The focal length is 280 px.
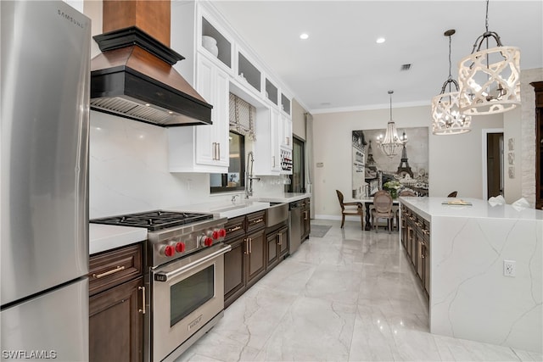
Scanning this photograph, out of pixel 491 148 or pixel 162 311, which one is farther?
pixel 491 148

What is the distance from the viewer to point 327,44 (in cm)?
393

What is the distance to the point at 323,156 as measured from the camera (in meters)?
8.00

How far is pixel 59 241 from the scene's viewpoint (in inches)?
37.3

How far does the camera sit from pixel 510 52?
2131 mm

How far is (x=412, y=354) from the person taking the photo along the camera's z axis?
6.18ft

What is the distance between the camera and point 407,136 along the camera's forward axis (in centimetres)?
714

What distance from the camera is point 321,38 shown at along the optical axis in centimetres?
376

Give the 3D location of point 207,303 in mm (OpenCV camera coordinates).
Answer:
(-477, 910, 2053)

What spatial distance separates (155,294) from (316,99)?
243 inches

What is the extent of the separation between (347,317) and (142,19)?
2832mm

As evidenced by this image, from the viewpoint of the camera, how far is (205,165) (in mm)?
2721

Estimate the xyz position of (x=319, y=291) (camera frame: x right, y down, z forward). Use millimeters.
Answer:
(514, 1183, 2957)

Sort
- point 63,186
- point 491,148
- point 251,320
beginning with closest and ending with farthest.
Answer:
1. point 63,186
2. point 251,320
3. point 491,148

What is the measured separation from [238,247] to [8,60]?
7.19ft

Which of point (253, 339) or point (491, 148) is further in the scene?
point (491, 148)

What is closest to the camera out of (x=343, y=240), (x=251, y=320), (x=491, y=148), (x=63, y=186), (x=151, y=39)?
(x=63, y=186)

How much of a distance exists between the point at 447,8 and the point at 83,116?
3781 mm

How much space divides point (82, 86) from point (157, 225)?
91cm

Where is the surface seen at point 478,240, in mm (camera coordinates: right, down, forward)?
(1544, 444, 2061)

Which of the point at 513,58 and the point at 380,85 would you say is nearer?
the point at 513,58

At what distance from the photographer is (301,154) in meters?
7.45

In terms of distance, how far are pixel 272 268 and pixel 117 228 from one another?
2.38 metres
